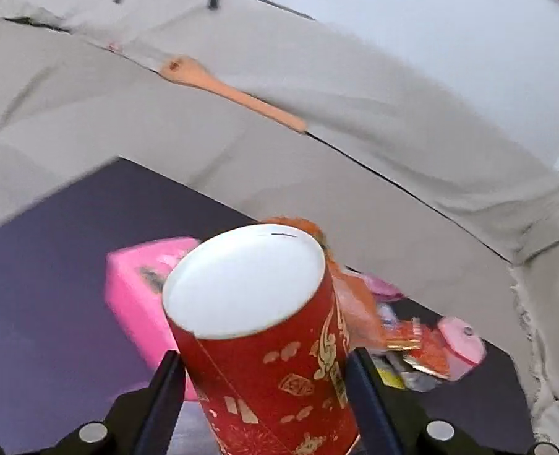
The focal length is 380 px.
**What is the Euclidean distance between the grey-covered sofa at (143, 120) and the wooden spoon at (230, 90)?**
34.6 centimetres

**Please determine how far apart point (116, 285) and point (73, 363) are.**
6.1 centimetres

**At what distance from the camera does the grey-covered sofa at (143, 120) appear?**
65.7 centimetres

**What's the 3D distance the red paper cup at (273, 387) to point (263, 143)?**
66.4 centimetres

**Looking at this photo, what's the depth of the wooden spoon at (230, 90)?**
93.9 centimetres

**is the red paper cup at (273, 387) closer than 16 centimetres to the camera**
yes

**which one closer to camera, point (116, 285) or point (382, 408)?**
point (382, 408)

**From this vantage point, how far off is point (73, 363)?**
20.1 centimetres

